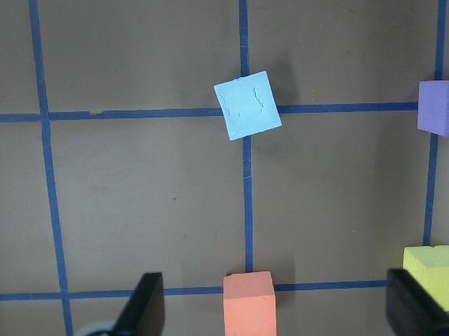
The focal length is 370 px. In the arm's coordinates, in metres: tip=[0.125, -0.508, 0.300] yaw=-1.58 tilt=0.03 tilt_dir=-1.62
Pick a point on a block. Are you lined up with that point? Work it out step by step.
Block: pixel (441, 269)
Spot straight below the gripper: (248, 166)
Error right in the picture ≈ 0.222 m
Error up in the picture ≈ -0.119 m
Picture right, in the arm's axes = (cos(yaw), sin(yaw)) = (cos(-1.58), sin(-1.58)) = (-0.009, -1.000)
Picture up, in the arm's axes = (-sin(yaw), cos(yaw)) = (1.000, -0.009)
Move = error right × picture right + error up × picture up = 0.222 × (-0.009, -1.000) + (-0.119) × (1.000, -0.009) = (-0.121, -0.221) m
New position = tip + move = (0.125, -0.508) + (-0.121, -0.221) = (0.004, -0.729) m
Length of the move = √((-0.121)² + (-0.221)²) = 0.252 m
Lined up (within 0.02 m)? 0.252 ≥ 0.02, so no
